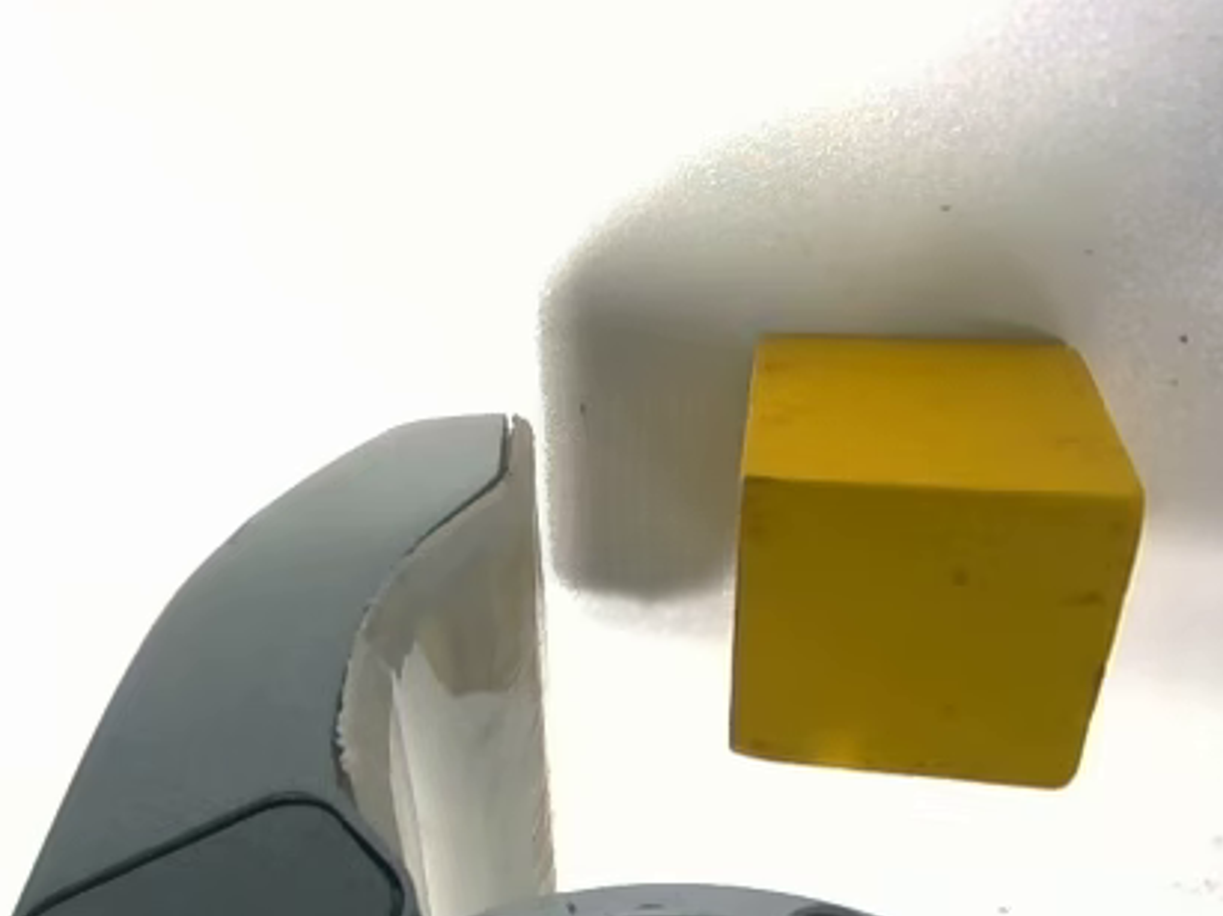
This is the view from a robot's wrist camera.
> How far does the yellow cube @ (926, 557) lie from the point of view of this shot?
[1] 75 millimeters [2] 109 millimeters [3] 234 millimeters [4] 160 millimeters
2
> width of the yellow cube @ (926, 557)?
[1] 36 millimeters [2] 113 millimeters [3] 201 millimeters [4] 64 millimeters
1
